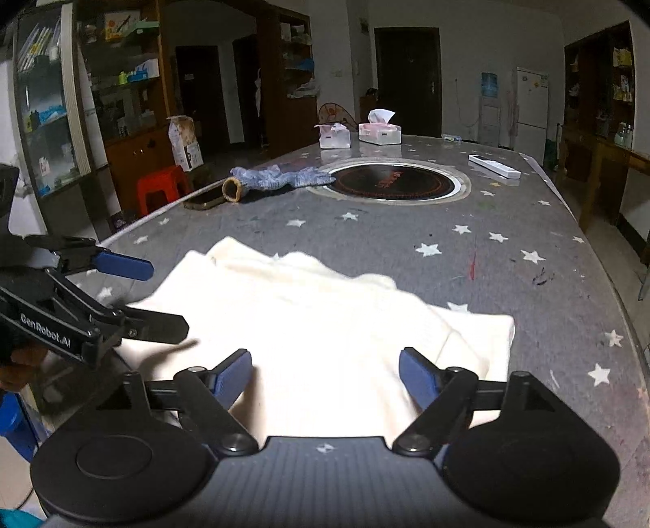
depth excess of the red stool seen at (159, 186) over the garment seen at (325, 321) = 1.5 metres
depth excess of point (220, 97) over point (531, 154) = 0.8 metres
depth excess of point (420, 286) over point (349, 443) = 0.2 metres
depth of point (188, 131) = 1.9 metres
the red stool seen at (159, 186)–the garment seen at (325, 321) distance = 2.0 metres
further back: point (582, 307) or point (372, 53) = point (372, 53)
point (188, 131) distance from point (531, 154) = 4.2 metres
